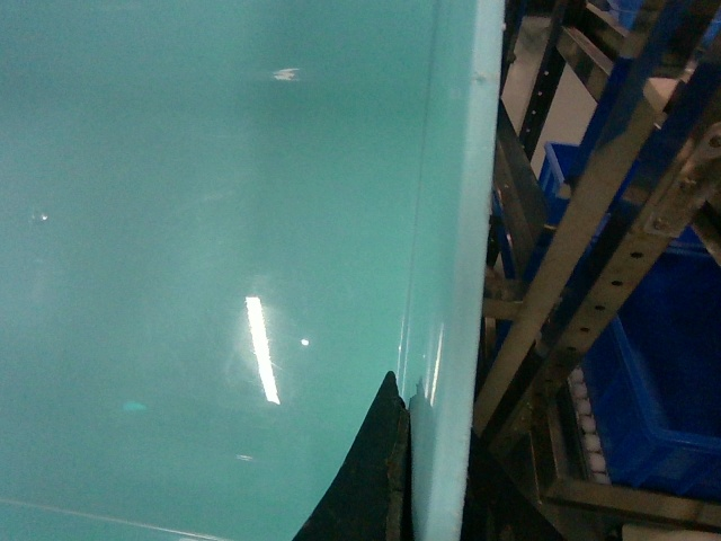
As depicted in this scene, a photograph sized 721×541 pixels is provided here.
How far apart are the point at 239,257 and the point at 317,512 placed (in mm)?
116

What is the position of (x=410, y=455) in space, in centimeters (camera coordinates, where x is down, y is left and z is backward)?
(3.2, -0.7, -8.1)

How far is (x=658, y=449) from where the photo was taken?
2.175 ft

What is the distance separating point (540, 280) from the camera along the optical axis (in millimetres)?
557

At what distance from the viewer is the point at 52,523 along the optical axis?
0.560 feet

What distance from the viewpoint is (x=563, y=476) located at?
0.772 m

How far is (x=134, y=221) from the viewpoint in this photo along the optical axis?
6.80 inches

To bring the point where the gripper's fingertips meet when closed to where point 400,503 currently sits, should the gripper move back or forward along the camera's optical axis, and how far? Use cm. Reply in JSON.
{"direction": "back", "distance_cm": 3.6}

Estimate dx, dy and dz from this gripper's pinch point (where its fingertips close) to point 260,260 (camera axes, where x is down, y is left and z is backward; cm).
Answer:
(-3.0, 4.8, -6.3)

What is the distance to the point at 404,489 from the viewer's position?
0.244 ft

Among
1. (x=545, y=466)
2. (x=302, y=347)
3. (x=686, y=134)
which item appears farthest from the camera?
(x=545, y=466)

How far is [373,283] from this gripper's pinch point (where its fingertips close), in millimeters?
62

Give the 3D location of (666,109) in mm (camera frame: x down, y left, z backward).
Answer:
(-151, -262, -402)

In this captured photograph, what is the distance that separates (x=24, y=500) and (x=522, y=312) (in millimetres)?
560

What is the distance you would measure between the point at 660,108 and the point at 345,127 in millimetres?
373

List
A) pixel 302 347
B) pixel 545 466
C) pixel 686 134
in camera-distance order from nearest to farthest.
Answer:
pixel 302 347, pixel 686 134, pixel 545 466

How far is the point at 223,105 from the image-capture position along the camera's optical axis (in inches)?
6.52

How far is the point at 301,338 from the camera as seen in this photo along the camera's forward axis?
15.8 centimetres

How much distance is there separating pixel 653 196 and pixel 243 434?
1.443 feet

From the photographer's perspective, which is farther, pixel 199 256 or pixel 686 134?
pixel 686 134

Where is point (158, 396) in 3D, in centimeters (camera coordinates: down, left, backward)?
(4.3, 7.8, -16.6)

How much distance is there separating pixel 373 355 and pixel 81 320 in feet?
0.371

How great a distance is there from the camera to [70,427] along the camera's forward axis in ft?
0.561

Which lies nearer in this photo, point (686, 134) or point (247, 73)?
point (247, 73)

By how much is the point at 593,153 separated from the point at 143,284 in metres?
0.439

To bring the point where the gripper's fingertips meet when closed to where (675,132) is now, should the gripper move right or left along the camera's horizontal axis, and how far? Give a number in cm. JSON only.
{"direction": "right", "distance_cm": 25.8}

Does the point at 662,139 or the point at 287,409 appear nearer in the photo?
the point at 287,409
